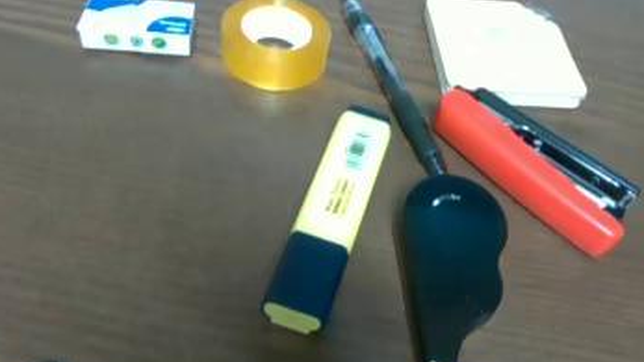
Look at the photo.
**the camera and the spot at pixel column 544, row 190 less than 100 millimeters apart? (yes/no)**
No

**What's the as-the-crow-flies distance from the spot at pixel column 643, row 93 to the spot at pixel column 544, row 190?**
Approx. 136 millimeters

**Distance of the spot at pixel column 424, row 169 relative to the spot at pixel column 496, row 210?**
Approx. 44 millimeters

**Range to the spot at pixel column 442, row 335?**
Approx. 222 millimeters

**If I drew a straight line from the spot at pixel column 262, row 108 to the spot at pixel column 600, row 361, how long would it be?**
Approx. 187 millimeters

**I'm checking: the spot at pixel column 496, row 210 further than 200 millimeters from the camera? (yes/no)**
Yes

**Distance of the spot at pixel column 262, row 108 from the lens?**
Approx. 296 millimeters

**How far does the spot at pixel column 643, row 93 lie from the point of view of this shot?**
Approx. 348 millimeters

